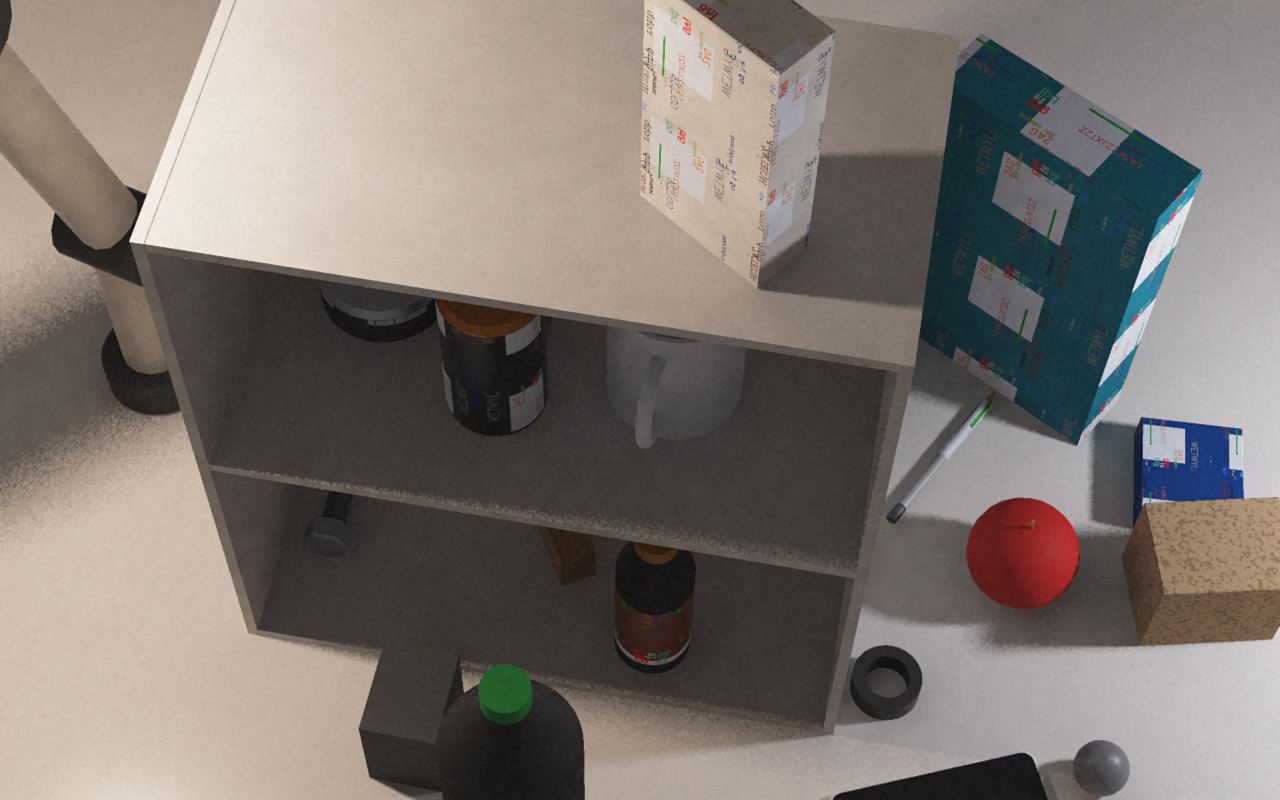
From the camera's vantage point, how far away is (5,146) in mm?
1367

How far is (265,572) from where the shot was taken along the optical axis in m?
1.587

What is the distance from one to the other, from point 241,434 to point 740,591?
406 mm

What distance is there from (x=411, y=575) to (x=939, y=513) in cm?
39.8

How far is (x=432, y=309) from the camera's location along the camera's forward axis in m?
1.433

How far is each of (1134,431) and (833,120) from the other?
1.838 ft

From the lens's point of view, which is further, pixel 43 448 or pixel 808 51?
pixel 43 448

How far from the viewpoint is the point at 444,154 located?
123.0cm

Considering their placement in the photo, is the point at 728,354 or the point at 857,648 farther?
the point at 857,648

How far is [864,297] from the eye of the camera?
1182 mm

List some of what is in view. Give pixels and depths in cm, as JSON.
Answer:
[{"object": "box", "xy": [1047, 239], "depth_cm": 154.5}, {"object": "bottle", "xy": [653, 606], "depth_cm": 148.7}]

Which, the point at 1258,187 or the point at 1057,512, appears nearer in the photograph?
the point at 1057,512

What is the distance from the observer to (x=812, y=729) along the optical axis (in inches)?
61.48

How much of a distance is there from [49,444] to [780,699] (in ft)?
1.935

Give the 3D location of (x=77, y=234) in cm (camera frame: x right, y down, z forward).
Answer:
(-38.7, -11.4, 151.6)

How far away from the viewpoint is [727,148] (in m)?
1.114

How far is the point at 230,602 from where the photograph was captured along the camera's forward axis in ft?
5.284

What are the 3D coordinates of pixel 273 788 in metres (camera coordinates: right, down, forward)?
(-0.255, 0.271, 1.534)
